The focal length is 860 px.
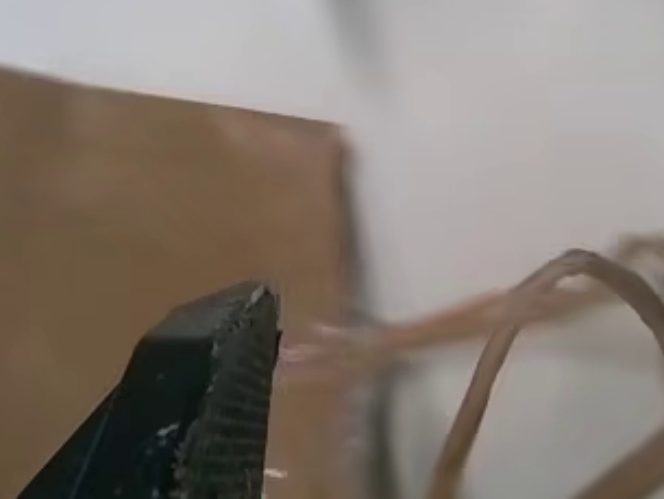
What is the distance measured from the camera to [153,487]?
0.216 feet

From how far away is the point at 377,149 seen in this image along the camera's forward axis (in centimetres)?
18.3

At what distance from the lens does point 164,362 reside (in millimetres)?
78

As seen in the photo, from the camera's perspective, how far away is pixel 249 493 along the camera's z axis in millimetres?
87

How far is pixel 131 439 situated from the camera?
7.0 cm

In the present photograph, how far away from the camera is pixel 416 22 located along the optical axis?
0.20 m

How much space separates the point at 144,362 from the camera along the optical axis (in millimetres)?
79

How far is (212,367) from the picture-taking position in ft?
0.25

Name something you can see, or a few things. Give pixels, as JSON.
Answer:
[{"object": "cords", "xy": [540, 421]}]
